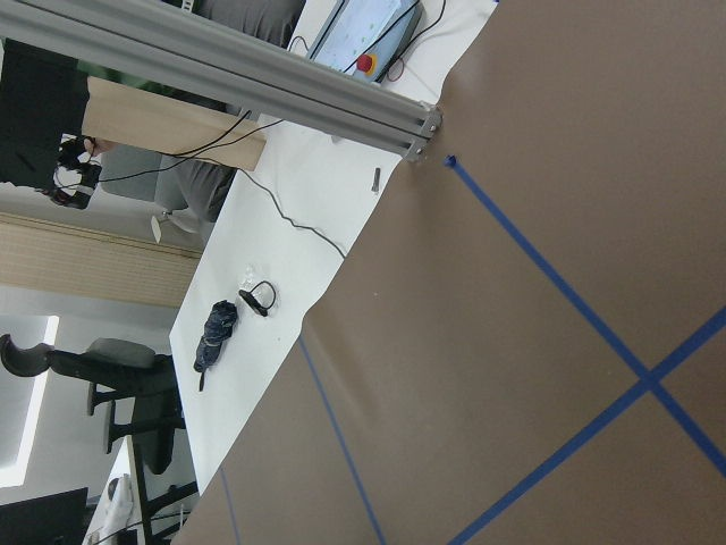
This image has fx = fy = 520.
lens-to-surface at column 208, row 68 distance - 0.486m
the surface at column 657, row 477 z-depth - 0.415m
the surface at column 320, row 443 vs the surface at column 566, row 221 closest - The surface at column 566, row 221
